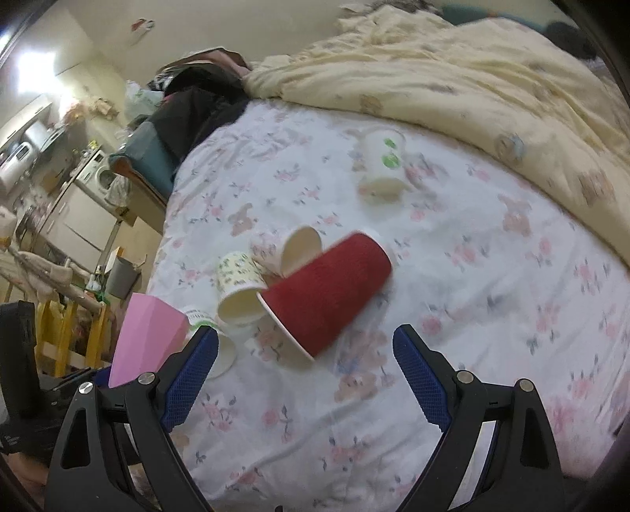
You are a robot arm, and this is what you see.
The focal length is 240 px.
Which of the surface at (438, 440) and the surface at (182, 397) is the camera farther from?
the surface at (438, 440)

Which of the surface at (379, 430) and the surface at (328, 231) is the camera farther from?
the surface at (328, 231)

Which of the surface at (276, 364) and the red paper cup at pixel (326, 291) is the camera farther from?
the surface at (276, 364)

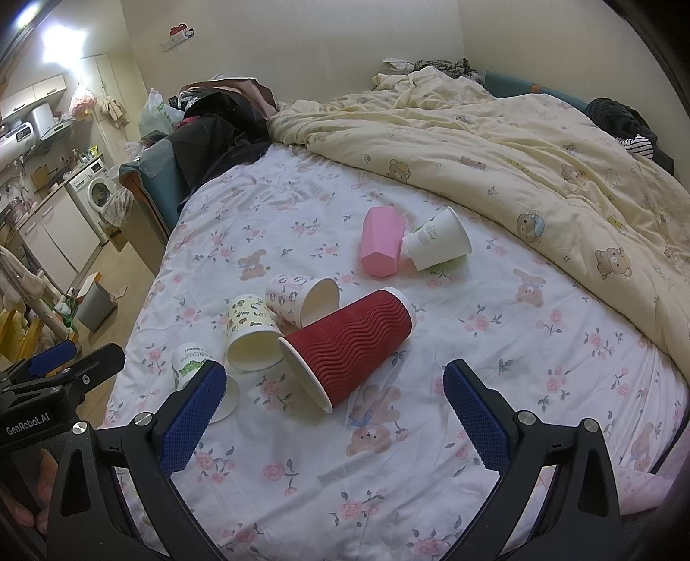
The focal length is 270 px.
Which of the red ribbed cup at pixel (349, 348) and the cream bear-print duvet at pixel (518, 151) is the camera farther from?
the cream bear-print duvet

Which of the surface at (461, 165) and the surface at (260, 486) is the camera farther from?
the surface at (461, 165)

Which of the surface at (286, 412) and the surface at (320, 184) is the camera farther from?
the surface at (320, 184)

